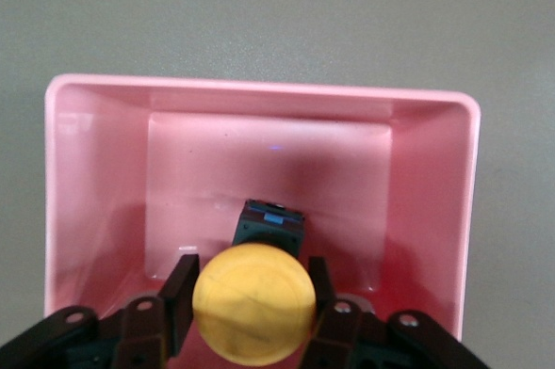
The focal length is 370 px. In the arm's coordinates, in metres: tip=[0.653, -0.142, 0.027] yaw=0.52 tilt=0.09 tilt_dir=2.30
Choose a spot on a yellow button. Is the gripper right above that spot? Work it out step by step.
Yellow button: pixel (254, 303)
Where the gripper would land: (255, 277)
Error right in the picture ≈ 0.004 m
Error up in the picture ≈ 0.011 m (as if seen from straight overhead; perspective puts the point's pixel below the landing spot)
Picture right, in the arm's axes = (cos(yaw), sin(yaw)) = (cos(0.52), sin(0.52)) = (0.868, 0.497)
Picture up, in the arm's axes = (-sin(yaw), cos(yaw)) = (-0.497, 0.868)
Move = error right · picture right + error up · picture up = 0.004 · (0.868, 0.497) + 0.011 · (-0.497, 0.868) = (-0.002, 0.012) m
Target = tip + move = (0.653, -0.142) + (-0.002, 0.012) = (0.651, -0.130) m
Distance to move = √((-0.002)² + 0.012²) = 0.012 m
Lined up (within 0.02 m)? 0.012 < 0.02, so yes
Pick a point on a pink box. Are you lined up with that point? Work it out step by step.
Pink box: pixel (98, 162)
Where the gripper would land: (255, 277)
Error right in the picture ≈ -0.060 m
Error up in the picture ≈ 0.054 m
Picture right, in the arm's axes = (cos(yaw), sin(yaw)) = (cos(0.52), sin(0.52)) = (0.868, 0.497)
Picture up, in the arm's axes = (-sin(yaw), cos(yaw)) = (-0.497, 0.868)
Move = error right · picture right + error up · picture up = -0.060 · (0.868, 0.497) + 0.054 · (-0.497, 0.868) = (-0.079, 0.017) m
Target = tip + move = (0.653, -0.142) + (-0.079, 0.017) = (0.574, -0.125) m
Distance to move = √((-0.079)² + 0.017²) = 0.081 m
Lined up (within 0.02 m)? 0.081 ≥ 0.02, so no
